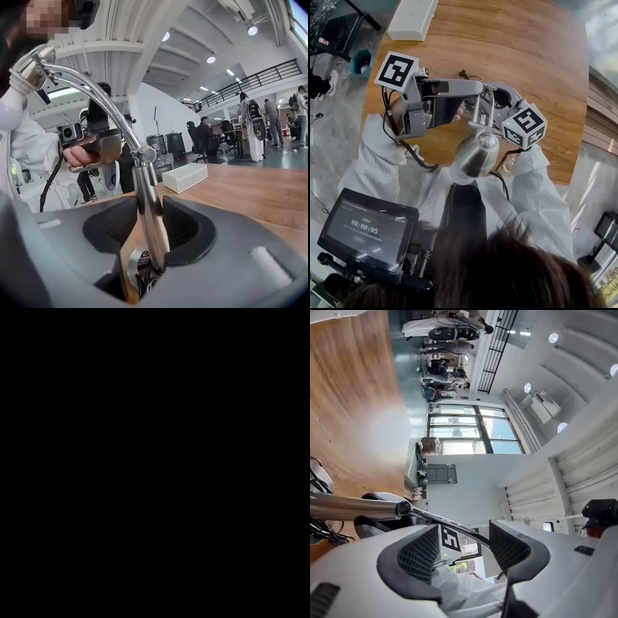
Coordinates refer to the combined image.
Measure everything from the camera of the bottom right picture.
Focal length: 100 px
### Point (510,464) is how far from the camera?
I'd say 3.84m.

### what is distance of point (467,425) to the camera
Maybe 4.93m.

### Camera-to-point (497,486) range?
It's 3.38m away.

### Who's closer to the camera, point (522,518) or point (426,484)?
Closer: point (522,518)

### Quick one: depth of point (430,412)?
Estimated at 4.94m.

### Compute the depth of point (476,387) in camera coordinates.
Looks like 5.49m.

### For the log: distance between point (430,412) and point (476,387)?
Around 3.11m, point to point.

